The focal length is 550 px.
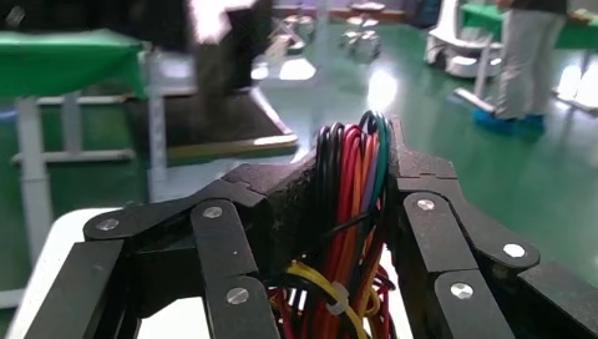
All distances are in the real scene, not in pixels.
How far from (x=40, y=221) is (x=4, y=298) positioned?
12.07 inches

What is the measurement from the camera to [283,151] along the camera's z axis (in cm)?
189.9

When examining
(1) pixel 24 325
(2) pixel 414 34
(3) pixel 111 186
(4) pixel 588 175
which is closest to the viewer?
(1) pixel 24 325

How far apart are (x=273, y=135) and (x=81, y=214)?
989mm

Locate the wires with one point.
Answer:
(344, 257)

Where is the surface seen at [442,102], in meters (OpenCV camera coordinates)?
(1.044, -0.484, 3.864)

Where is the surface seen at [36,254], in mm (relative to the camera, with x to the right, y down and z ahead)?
(-733, 236, 1592)

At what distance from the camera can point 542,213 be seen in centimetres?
251.7

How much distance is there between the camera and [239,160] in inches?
72.55

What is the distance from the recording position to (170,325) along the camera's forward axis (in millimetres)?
785

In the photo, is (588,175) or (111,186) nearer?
(111,186)

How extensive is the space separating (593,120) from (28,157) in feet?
11.931

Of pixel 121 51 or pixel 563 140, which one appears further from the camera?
pixel 563 140

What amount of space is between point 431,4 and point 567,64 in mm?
1692

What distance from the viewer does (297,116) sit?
3183mm

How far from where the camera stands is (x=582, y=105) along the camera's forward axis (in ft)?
13.155

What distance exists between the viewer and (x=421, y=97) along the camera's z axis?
3.946 meters

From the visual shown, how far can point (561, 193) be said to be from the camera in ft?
8.884
